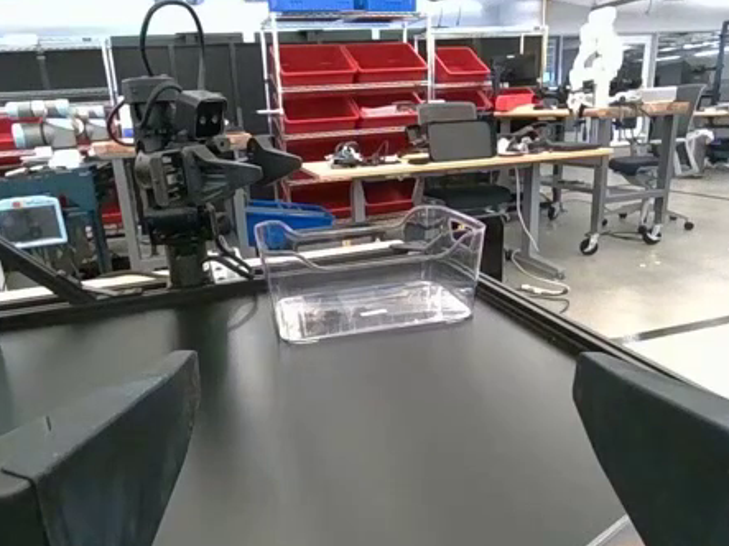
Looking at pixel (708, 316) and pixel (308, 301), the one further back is pixel (708, 316).
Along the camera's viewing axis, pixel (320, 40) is 3.44 m out.
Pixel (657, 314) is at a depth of 2.61 m.
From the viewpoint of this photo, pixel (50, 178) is 2.20 m away.
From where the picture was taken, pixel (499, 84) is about 3.76 m away.
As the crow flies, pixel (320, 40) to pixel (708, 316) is 2.70 m.
